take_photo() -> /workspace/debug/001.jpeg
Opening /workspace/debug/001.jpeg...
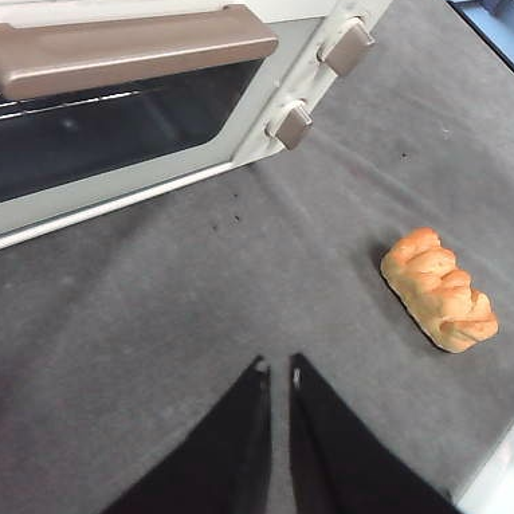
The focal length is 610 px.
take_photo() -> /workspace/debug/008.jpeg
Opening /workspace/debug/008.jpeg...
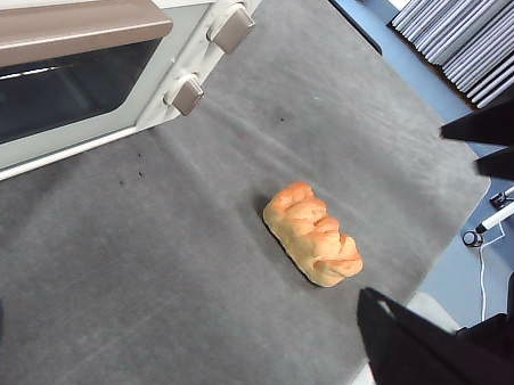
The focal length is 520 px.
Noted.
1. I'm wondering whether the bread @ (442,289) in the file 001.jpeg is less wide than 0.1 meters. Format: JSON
{"estimate": true}
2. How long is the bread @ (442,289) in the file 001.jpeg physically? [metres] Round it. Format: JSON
{"estimate_m": 0.10}
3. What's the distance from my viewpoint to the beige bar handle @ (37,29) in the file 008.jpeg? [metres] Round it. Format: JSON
{"estimate_m": 0.23}
